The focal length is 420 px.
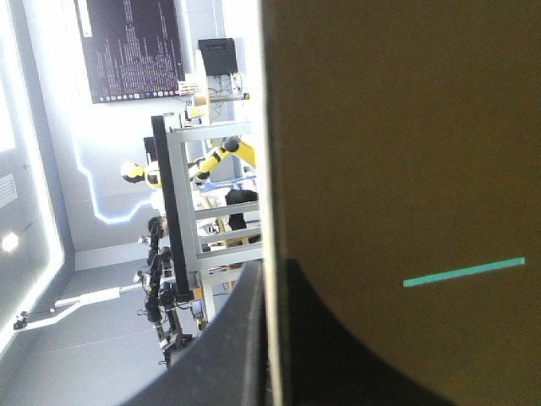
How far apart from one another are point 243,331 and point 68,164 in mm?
5552

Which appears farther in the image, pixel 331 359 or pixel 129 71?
pixel 129 71

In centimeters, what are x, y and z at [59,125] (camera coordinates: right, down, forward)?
(-244.5, -66.9, 496.9)

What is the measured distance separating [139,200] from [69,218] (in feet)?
2.838

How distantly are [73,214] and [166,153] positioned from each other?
387.2 cm

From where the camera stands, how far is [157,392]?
62 mm

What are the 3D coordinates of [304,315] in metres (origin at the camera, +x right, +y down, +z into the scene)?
(0.008, 0.027, 0.086)

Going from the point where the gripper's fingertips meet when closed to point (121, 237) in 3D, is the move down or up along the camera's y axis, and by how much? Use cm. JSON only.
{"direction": "down", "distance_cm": 67.8}

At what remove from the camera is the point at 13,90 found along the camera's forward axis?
4.506 metres

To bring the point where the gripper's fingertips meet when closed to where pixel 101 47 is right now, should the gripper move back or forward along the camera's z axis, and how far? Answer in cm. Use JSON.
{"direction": "forward", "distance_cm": 475.8}

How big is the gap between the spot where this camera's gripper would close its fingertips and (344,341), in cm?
4.5

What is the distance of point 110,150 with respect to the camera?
514.3 cm

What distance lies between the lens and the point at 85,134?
504.1 cm

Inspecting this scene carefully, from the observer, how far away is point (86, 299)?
282.5cm

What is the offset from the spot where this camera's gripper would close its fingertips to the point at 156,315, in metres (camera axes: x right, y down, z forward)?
(-0.586, 0.673, 2.106)

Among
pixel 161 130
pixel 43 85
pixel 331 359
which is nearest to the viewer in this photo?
pixel 331 359

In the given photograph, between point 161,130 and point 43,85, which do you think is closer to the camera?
point 161,130

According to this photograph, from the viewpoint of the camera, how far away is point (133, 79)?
5024 millimetres

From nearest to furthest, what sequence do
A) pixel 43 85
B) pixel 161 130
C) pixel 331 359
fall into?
pixel 331 359 → pixel 161 130 → pixel 43 85

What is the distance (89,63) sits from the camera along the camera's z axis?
489.8cm

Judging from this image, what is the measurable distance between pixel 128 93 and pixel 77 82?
0.564 metres

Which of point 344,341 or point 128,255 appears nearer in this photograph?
point 344,341

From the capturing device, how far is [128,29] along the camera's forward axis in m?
4.888

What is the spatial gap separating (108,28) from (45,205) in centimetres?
217.3

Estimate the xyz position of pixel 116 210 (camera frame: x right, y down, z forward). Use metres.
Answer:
(-1.910, 0.354, 5.314)

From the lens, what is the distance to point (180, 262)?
2.044 meters

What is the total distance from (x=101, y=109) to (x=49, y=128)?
63.2 cm
